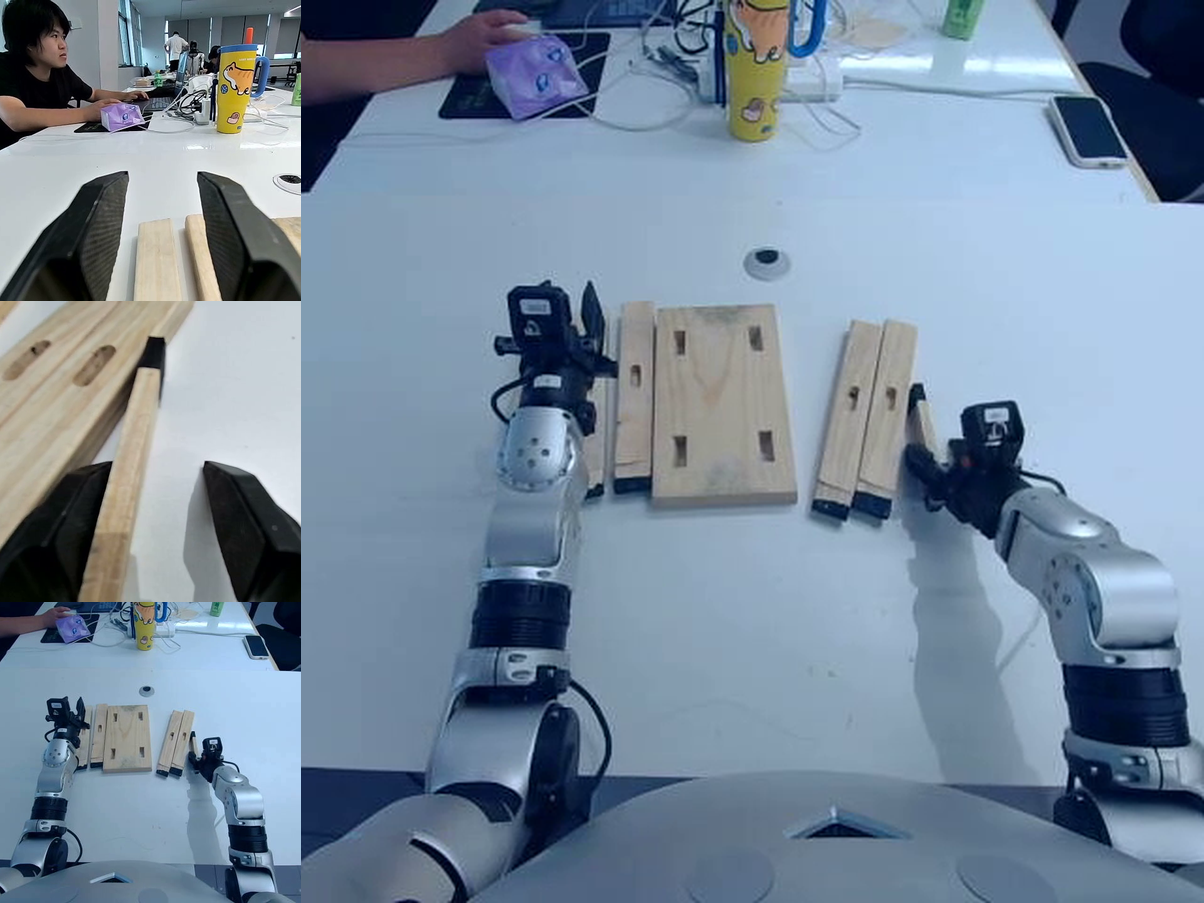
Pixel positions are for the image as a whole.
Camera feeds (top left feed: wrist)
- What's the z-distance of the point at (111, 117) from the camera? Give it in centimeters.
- Somewhere near 59.6 cm.
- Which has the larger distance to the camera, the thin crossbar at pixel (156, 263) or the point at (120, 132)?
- Looks like the point at (120, 132).
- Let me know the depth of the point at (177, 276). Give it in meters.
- Close to 0.140 m.
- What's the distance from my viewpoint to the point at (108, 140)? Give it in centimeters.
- 53.1 cm, roughly.
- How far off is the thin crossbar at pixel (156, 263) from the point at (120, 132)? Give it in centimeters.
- Roughly 47.9 cm.
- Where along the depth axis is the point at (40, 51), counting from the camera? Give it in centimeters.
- Its depth is about 78.0 cm.
